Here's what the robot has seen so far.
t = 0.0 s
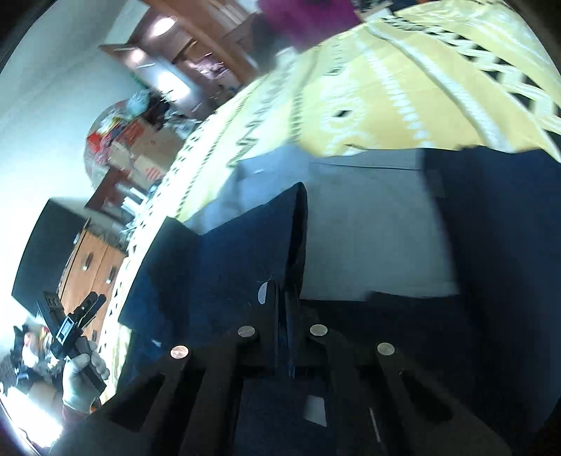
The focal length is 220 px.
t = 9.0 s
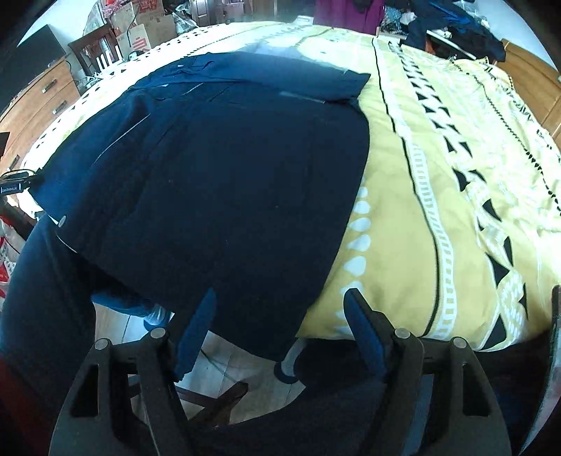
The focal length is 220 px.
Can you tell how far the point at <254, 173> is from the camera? About 187 millimetres
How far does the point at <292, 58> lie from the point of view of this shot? About 383 millimetres
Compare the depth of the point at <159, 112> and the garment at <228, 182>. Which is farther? The point at <159, 112>
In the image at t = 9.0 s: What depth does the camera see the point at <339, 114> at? About 249 millimetres
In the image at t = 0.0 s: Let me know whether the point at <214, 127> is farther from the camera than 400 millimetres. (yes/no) Yes
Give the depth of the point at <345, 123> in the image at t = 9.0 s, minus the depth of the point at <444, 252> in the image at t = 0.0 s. 114 millimetres
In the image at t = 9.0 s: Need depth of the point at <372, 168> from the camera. About 196 millimetres
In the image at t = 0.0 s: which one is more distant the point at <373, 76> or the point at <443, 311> The point at <373, 76>
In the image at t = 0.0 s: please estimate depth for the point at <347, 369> About 57 millimetres
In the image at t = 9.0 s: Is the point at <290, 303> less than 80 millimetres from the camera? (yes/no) No
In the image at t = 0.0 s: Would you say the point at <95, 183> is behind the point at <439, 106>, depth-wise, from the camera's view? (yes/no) Yes
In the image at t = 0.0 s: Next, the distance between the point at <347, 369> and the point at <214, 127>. About 925 millimetres
